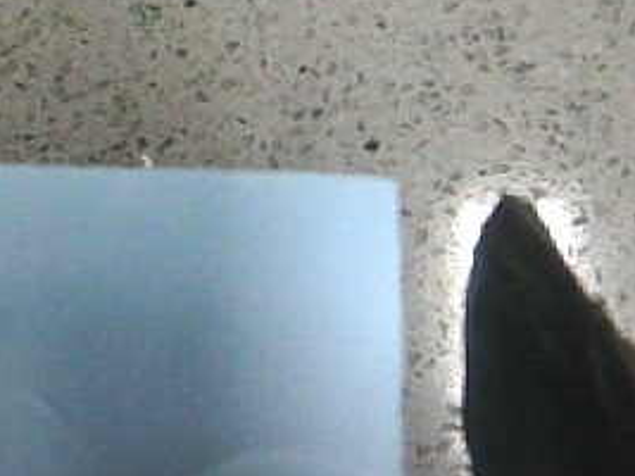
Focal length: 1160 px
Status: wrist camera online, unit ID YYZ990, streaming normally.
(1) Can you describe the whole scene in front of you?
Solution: A speckled grey surface fills the background, with a smooth light blue object covering the lower left. On the right, a dark tapered shape that may be part of your gripper points upward, with a bright glow around its edges.
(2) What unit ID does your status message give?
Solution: The unit ID is YYZ990.
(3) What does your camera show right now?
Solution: A light blue flat object and a dark, tapered shape appear against a speckled grey surface.
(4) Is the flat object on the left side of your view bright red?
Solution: No, the flat object on the left is light blue.
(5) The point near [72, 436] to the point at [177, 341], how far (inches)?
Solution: 0.5 inches
